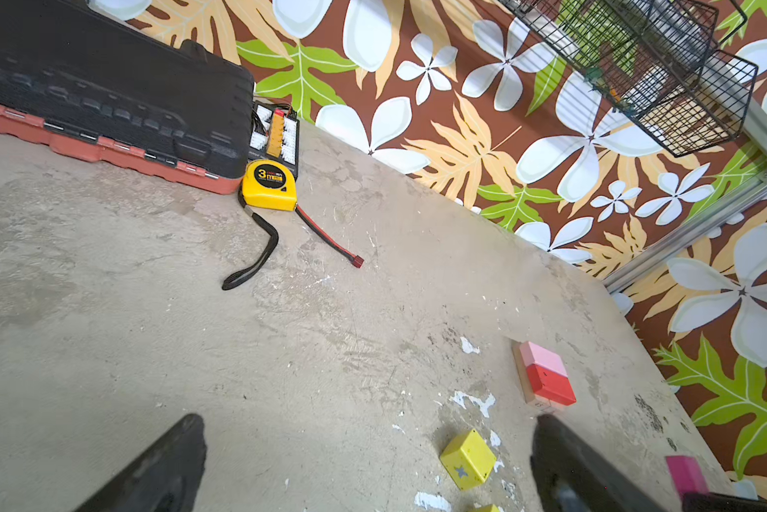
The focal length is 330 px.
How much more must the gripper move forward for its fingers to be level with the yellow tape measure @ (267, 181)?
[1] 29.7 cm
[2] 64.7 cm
1

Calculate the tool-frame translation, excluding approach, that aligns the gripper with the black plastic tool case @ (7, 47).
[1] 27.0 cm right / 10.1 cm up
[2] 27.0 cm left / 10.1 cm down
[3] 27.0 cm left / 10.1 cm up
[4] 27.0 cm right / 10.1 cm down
3

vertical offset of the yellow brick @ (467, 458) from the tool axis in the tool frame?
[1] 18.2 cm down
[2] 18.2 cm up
1

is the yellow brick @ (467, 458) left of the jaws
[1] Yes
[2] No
2

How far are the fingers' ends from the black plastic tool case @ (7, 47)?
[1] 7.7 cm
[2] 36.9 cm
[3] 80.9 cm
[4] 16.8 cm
2

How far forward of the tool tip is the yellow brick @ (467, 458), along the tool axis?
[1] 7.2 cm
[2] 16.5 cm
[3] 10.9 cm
3

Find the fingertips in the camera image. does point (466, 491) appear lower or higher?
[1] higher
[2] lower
2

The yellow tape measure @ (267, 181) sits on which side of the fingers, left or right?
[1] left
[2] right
1

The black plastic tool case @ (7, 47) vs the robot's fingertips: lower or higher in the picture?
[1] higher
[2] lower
1

